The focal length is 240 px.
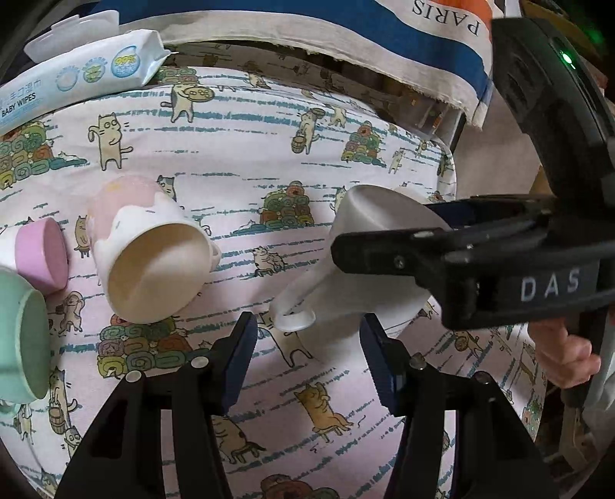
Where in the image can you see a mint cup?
[19, 338]

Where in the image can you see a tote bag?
[423, 50]

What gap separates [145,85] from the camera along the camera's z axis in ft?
0.390

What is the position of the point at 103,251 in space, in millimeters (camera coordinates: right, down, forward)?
(-115, -2, 98)

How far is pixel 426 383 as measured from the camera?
6.1cm

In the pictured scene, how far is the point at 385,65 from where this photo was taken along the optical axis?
0.260 m

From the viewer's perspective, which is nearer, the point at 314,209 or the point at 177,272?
the point at 177,272

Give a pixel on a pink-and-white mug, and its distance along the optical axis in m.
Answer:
(153,250), 0.158 m

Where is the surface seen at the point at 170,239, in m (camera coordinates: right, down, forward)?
(-0.104, -0.013, 0.160)

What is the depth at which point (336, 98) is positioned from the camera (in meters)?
0.315

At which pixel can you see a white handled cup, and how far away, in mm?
(368, 297), 117 mm

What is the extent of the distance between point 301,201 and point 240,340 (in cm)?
23.6

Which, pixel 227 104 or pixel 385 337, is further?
pixel 227 104

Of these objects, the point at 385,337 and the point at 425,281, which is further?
the point at 385,337

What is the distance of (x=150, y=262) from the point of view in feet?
0.526

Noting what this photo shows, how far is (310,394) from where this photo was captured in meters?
0.137

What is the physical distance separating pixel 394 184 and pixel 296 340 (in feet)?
1.111

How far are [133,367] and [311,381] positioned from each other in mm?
123

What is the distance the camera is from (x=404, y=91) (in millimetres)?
320

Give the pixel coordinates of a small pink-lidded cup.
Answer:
[40,255]

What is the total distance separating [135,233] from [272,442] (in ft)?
0.461

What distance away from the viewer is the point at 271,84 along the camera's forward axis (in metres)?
0.249
